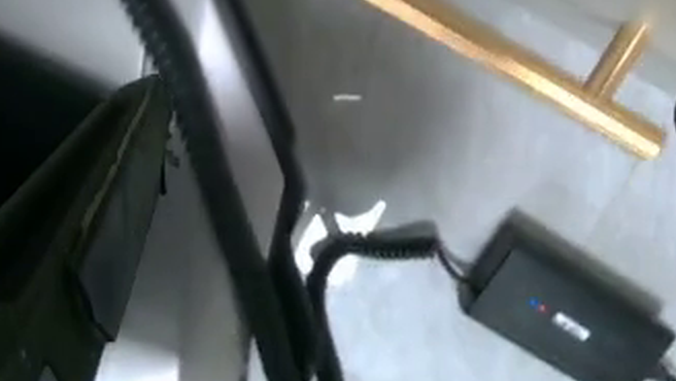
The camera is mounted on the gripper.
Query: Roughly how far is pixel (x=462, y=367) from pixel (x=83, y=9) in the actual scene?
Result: Around 56.5 centimeters.
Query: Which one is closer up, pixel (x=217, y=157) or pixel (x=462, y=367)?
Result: Pixel (x=217, y=157).
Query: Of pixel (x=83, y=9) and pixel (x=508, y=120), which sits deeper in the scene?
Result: Pixel (x=508, y=120).
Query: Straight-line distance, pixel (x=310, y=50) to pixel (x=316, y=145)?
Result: Around 10.4 centimeters.
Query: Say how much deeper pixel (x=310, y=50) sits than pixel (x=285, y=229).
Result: Around 21.0 centimeters.
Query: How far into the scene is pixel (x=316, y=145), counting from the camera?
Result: Around 73.1 centimeters.
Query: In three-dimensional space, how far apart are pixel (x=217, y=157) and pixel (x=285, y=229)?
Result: Around 7.7 centimeters.
